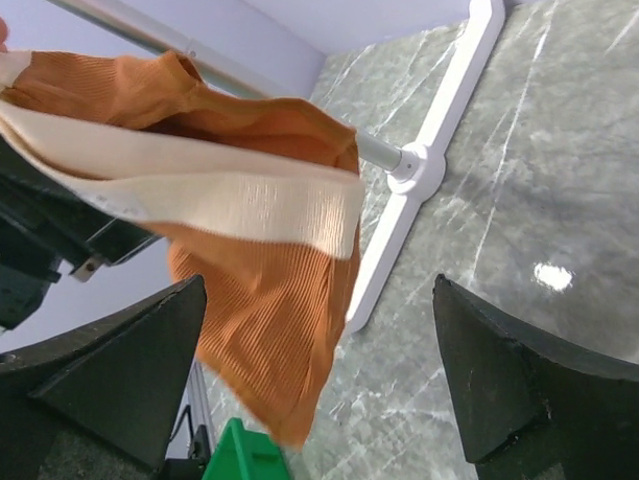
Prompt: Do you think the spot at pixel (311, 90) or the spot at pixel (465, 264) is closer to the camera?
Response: spot at pixel (465, 264)

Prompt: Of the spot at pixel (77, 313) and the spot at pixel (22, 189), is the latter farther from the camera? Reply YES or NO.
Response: NO

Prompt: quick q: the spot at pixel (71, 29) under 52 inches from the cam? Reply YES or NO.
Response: YES

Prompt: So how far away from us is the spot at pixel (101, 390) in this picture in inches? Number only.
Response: 3.4

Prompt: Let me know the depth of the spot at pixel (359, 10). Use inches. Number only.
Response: 22.3

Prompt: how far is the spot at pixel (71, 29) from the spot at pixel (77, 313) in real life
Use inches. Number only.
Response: 20.2

